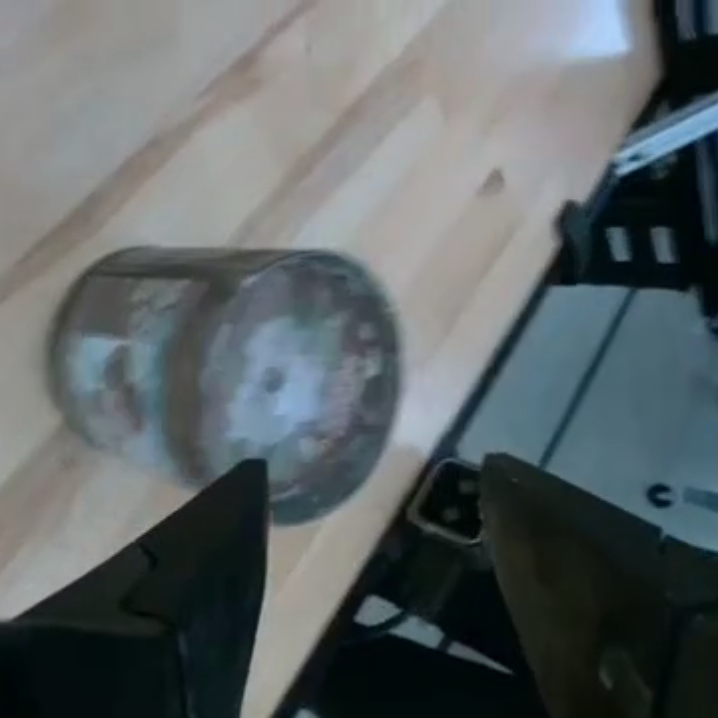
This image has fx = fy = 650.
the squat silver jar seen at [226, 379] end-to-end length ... 0.110 meters
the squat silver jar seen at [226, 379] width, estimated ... 0.062 meters
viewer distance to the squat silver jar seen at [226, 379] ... 0.155 meters
